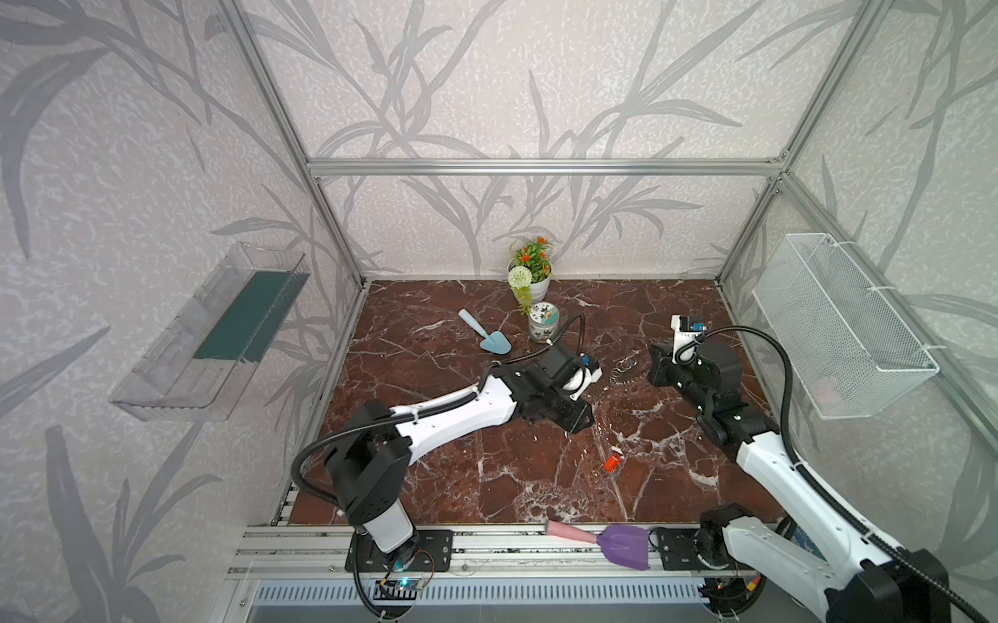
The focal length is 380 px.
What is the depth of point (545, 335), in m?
1.054
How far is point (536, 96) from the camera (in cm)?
86.4
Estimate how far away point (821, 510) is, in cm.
45.5
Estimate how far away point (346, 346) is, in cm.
110.6
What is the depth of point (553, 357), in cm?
64.0
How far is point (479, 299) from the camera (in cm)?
119.4
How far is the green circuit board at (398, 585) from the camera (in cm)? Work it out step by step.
True size ≈ 9.0 cm
Edges: (374, 585), (423, 585)
Size in the image = 423 − 374 = 49 px
Depth = focal length × true size ÷ size in the image = 380 × 9.0 ÷ 49 = 69.8 cm
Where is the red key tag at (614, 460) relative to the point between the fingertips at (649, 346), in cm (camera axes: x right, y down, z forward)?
-6.3, 26.4, 5.2
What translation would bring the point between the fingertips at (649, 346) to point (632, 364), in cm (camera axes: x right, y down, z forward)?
-3.2, 4.0, 1.7
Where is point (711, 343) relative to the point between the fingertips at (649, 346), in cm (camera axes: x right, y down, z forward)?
4.4, -2.1, -18.1
